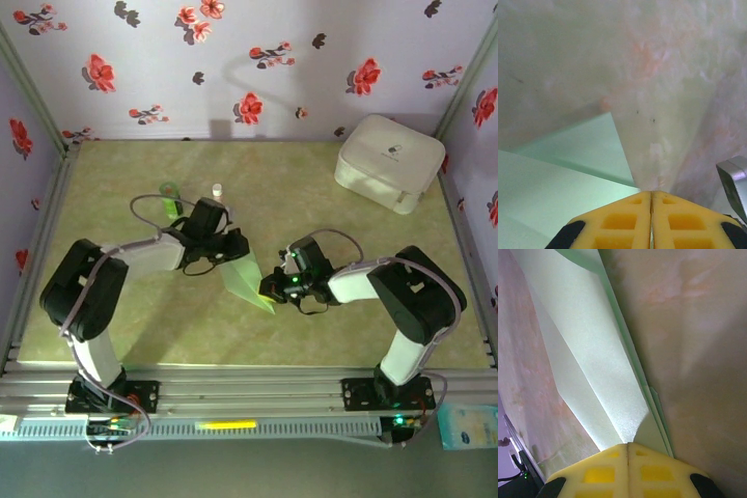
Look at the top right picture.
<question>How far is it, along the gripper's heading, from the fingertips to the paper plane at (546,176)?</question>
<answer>approx. 0.015 m</answer>
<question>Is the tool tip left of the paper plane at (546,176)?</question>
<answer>nope</answer>
